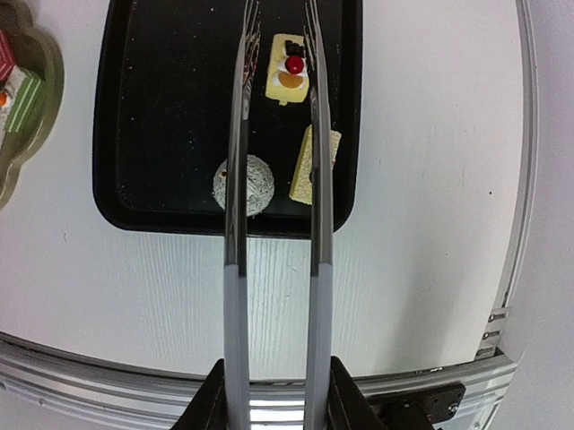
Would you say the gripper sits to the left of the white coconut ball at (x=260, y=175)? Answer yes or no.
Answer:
no
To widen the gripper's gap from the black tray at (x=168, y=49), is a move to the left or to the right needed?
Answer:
right
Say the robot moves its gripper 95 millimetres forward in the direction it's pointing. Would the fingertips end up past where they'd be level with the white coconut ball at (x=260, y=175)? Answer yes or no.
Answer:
no
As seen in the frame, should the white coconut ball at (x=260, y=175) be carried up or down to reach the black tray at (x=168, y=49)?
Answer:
up
